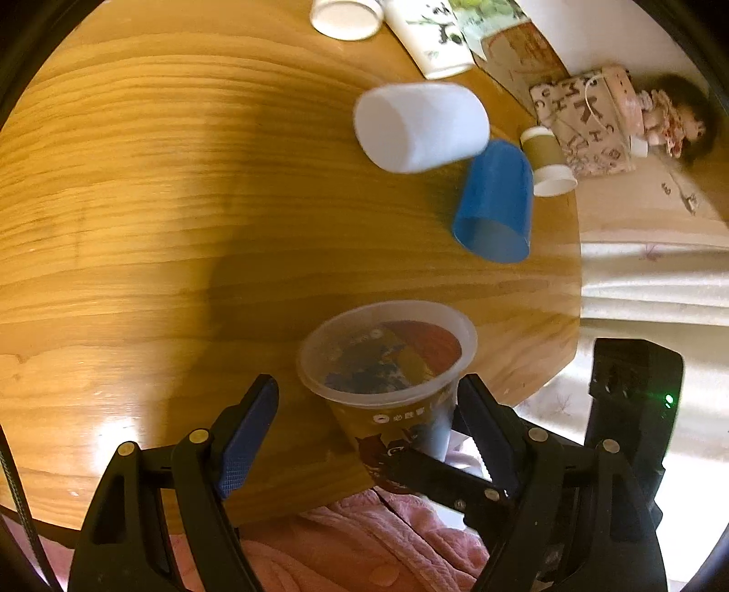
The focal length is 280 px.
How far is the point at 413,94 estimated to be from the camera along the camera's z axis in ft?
0.438

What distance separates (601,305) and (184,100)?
0.776 metres

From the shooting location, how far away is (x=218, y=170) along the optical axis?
0.415 feet

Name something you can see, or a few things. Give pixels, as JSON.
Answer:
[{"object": "cup", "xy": [387, 364]}]

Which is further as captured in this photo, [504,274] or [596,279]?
[596,279]

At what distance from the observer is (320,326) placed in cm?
16.6

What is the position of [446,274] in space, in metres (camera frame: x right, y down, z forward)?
(0.067, -0.025, 0.226)

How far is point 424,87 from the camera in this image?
140 millimetres

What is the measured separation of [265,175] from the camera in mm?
142

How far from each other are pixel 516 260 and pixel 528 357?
0.188 metres

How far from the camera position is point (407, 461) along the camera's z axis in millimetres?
111

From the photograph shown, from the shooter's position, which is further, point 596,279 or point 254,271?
point 596,279

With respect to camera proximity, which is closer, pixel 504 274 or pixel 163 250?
pixel 163 250

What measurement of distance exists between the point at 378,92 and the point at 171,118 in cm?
12.4

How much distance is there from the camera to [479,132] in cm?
16.3

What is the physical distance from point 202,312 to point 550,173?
37.8cm

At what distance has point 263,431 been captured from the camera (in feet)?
0.306

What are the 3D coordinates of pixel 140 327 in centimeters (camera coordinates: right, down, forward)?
(-11.7, 1.2, 11.2)
